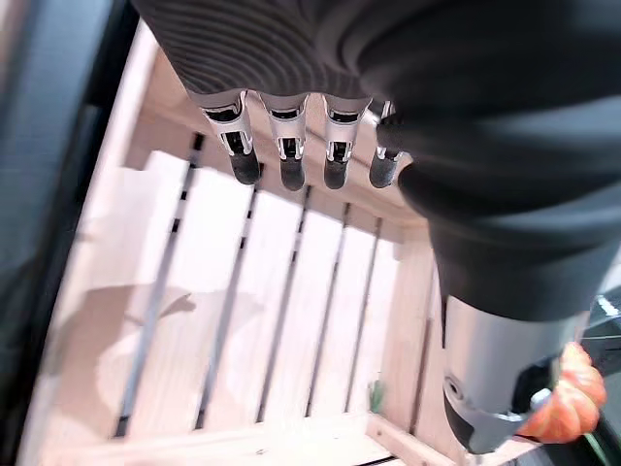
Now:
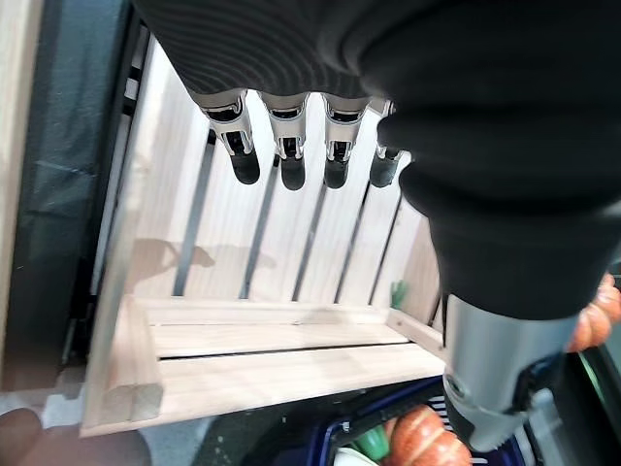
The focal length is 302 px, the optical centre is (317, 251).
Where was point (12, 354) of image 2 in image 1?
out of view
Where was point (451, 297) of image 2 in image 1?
on the gripper
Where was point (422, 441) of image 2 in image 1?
out of view
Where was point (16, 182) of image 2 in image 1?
out of view
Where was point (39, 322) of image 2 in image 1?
out of view
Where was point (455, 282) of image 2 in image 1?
on the gripper
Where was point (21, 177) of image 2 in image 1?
out of view
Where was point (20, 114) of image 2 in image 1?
out of view
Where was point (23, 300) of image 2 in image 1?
out of view
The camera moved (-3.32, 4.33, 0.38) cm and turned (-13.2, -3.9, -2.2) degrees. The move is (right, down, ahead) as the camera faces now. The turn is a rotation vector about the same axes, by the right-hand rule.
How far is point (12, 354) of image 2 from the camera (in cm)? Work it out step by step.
Match in image 1: out of view, so can't triangulate
Estimated depth ≈ 19.3 cm
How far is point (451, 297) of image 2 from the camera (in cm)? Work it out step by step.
Match in image 1: it moves with the camera, so can't triangulate
Estimated depth ≈ 7.7 cm
